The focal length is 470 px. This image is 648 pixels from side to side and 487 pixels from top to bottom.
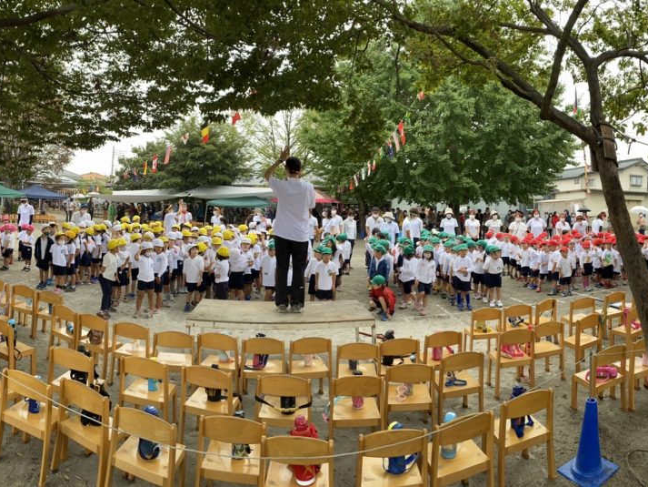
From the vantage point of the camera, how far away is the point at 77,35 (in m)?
7.96

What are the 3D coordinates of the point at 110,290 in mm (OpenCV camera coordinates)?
(-4569, 1012, 9940)

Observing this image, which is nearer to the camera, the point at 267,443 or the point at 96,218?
the point at 267,443

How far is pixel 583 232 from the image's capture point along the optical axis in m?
17.8

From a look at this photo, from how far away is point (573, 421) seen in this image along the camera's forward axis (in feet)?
18.4

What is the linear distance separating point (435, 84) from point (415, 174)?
51.1 ft

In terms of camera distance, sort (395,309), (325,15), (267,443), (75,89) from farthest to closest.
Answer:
(395,309)
(75,89)
(325,15)
(267,443)

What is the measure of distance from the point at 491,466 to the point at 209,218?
30.4 metres

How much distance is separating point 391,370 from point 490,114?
20.2m

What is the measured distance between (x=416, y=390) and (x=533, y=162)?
807 inches

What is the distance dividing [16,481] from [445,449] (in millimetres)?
3880

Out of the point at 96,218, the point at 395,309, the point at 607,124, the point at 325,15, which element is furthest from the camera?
the point at 96,218

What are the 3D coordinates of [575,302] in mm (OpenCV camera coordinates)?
(4227, 992, 7821)

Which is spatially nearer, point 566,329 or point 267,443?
point 267,443

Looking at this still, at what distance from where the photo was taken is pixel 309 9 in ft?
18.1

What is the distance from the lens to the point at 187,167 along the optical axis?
108 ft

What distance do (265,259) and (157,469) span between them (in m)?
7.57

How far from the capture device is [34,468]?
14.4 ft

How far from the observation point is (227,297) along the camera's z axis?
36.7ft

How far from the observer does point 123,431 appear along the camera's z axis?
3782 mm

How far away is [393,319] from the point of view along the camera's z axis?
10.5 meters

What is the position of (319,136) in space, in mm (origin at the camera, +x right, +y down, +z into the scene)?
(-244, -5734, 25094)

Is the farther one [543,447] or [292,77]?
[292,77]
